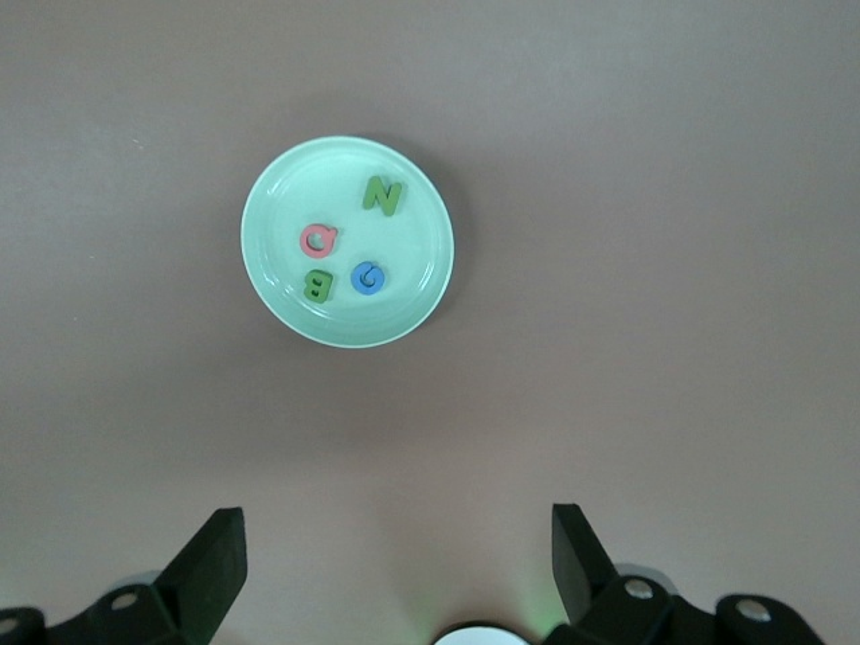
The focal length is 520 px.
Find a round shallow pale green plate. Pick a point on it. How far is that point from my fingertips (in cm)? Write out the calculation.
Where the fingertips would meet: at (398, 514), depth ≈ 16.4 cm
Round shallow pale green plate: at (347, 238), depth ≈ 49.9 cm
Ahead = object depth − fingertip depth = 49.9 − 16.4 = 33.5 cm
Right of the fingertips ≈ -7.1 cm
Down from the fingertips ≈ -14.2 cm
Distance = √(ahead² + right² + down²) = √(33.5² + (-7.1)² + (-14.2)²) = 37.1 cm
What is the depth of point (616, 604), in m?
0.100
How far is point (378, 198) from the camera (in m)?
0.479
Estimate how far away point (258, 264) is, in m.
0.497
